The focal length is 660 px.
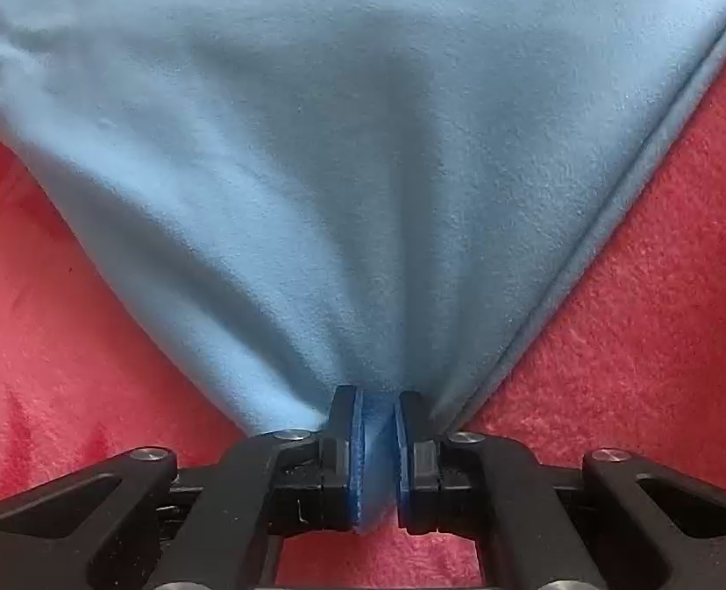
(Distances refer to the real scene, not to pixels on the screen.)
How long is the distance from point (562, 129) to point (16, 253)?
180mm

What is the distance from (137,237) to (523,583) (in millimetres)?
146

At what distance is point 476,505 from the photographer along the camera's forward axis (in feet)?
0.31

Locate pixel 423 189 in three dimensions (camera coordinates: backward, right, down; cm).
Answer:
(-15.9, 1.5, -2.6)

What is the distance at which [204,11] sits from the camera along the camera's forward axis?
18.9 centimetres

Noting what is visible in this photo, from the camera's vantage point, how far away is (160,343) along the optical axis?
174mm

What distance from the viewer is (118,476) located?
88mm

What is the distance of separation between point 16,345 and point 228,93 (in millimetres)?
107

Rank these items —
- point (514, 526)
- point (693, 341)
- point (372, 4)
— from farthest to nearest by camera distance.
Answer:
point (372, 4), point (693, 341), point (514, 526)

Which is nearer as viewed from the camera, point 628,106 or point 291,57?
point 628,106

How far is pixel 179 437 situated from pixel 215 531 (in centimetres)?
10.3

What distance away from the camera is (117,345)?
0.605 ft

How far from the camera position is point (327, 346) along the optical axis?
16.0 centimetres

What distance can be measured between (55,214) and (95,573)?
0.17m

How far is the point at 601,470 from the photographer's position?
0.09m

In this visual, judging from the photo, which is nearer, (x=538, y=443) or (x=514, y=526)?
(x=514, y=526)

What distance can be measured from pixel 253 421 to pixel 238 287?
1.33 inches

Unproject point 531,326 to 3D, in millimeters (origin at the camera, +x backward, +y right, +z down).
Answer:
(-154, 40, 8)

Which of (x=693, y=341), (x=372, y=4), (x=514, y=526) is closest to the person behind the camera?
(x=514, y=526)

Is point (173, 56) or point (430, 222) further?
point (173, 56)

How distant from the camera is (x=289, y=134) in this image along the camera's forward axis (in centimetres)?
17.2

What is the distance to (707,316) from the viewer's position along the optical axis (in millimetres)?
147

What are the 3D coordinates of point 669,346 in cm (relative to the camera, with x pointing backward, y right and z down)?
(-14.8, 7.4, 1.3)
